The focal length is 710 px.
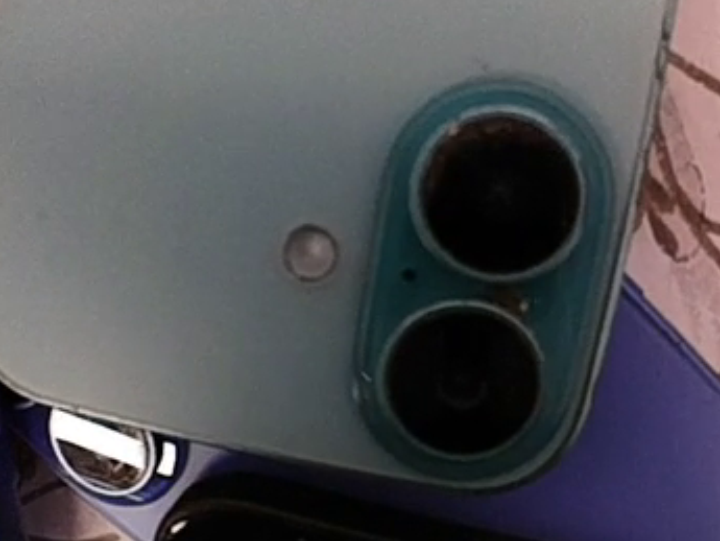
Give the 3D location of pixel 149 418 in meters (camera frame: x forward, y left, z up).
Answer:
(0.073, 0.023, -0.015)

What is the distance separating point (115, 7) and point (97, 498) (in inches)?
2.46

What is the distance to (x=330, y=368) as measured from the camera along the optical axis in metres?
0.069

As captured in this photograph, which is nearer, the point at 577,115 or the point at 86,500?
the point at 577,115

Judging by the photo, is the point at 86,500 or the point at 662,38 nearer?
the point at 662,38

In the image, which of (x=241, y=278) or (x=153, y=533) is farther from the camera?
(x=153, y=533)

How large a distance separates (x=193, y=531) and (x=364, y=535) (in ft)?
0.070

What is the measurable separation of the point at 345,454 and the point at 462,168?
3.1 centimetres

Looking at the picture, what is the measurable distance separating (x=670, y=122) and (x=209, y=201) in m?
0.052

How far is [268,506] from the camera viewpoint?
0.265 ft

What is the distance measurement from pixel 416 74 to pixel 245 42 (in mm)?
17

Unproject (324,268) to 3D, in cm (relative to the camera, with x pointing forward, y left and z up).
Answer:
(6.8, 0.3, 0.0)

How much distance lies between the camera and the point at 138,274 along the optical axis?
7.0cm

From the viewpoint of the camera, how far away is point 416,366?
0.065 metres

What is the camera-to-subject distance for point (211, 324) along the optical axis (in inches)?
2.76

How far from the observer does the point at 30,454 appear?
0.099m

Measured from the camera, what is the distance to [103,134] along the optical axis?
6.9 centimetres

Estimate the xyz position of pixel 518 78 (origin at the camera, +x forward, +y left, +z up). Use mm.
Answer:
(62, -14, 18)

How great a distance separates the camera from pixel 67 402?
74 millimetres

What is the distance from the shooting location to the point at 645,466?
7.9cm
